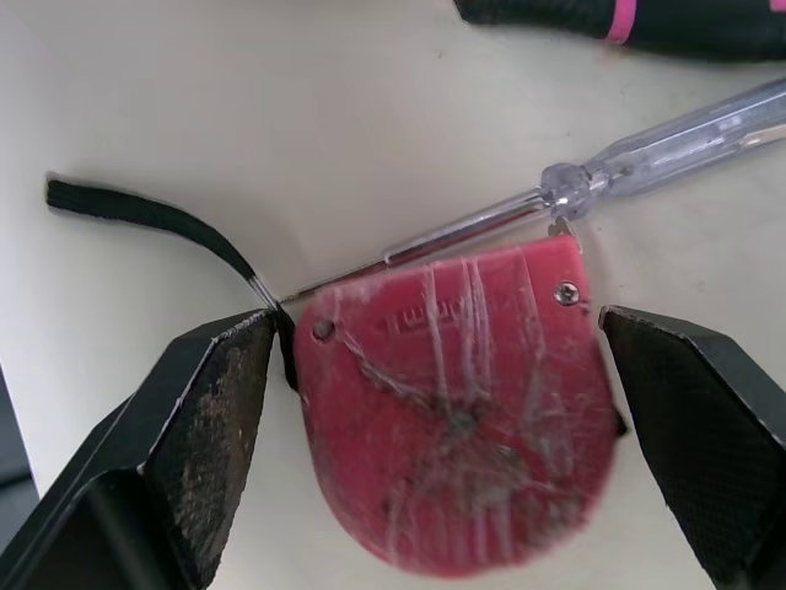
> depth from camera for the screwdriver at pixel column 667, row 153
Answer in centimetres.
roughly 10.3 centimetres
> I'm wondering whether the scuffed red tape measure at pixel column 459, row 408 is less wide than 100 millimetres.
yes
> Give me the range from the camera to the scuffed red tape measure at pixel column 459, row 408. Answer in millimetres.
roughly 83 millimetres
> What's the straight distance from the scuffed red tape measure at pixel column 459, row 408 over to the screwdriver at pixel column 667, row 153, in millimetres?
roughly 72 millimetres
